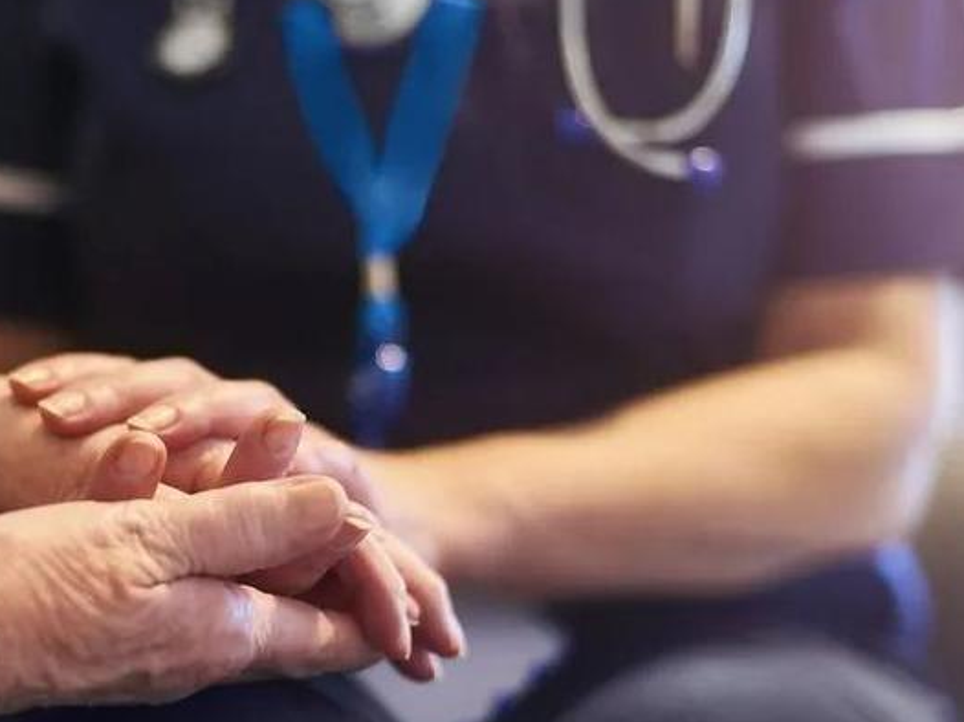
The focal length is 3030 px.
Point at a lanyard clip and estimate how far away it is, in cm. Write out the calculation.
Pixel: (380, 356)
Endpoints: (374, 448), (383, 255)
Apparent size = √((383 − 374)² + (448 − 255)²) = 193 px
True size ≈ 9.4 cm
Depth = focal length × true size ÷ apparent size = 3030 × 9.4 ÷ 193 = 147.6 cm
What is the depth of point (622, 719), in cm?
140.6
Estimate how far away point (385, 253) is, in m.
1.465
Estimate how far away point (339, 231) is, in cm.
146.6
